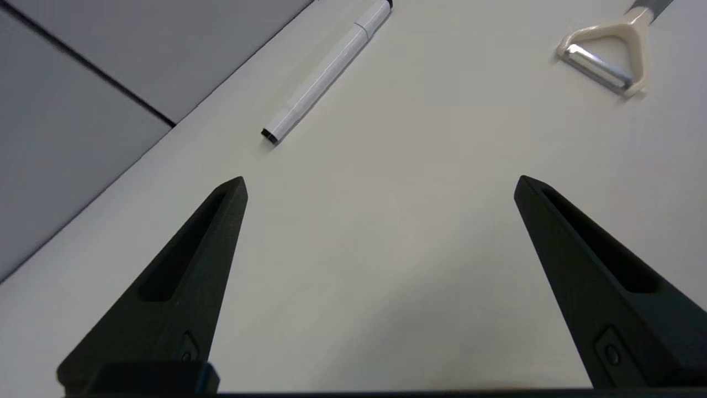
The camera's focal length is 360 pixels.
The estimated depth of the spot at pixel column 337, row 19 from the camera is 0.31 m.
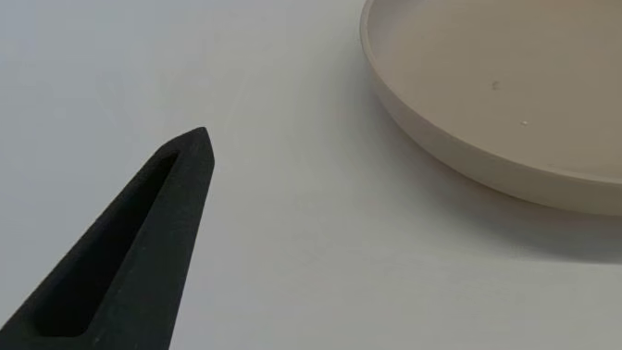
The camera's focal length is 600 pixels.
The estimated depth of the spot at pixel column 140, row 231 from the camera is 0.09 m.
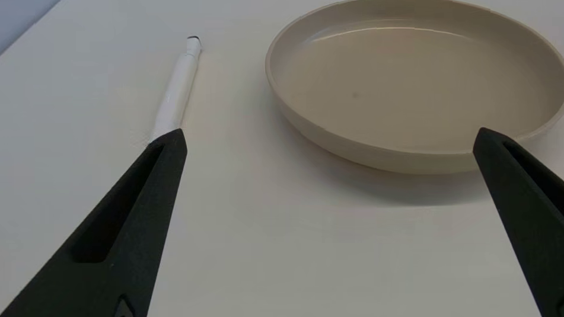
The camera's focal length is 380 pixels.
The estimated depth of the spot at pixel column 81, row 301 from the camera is 0.07 m.
